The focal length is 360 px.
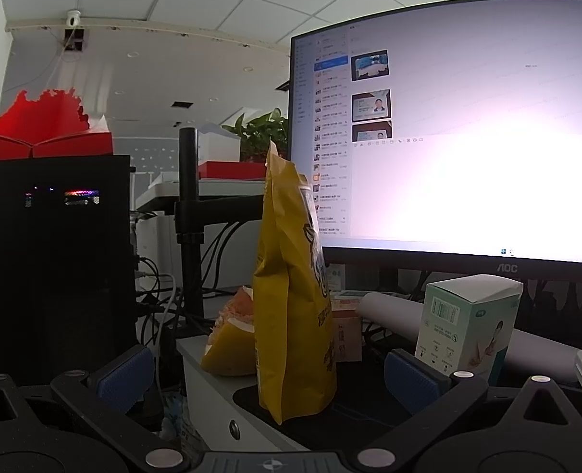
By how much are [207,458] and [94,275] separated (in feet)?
1.548

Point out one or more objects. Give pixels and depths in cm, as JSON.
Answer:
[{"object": "upright yellow pouch", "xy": [292, 293], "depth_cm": 26.3}]

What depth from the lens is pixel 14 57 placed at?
216.0 centimetres

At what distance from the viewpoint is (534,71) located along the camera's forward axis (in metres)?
0.311

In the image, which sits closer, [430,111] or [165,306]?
[430,111]

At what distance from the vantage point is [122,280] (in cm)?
47.3

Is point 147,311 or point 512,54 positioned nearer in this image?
point 512,54

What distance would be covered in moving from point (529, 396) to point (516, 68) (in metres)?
0.400

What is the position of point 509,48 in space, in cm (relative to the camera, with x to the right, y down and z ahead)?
(26.1, -22.9, 32.7)

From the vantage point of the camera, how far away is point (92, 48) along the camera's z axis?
8.342 feet

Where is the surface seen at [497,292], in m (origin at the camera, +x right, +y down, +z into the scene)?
(0.145, 0.036, 0.220)

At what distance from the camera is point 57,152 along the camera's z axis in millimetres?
462

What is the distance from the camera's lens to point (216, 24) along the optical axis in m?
2.581

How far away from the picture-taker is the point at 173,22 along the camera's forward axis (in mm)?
2448

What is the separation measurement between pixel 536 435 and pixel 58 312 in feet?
1.741

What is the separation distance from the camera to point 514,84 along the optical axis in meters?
0.327

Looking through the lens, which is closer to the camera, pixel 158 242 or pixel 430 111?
pixel 430 111

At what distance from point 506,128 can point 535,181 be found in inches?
2.64
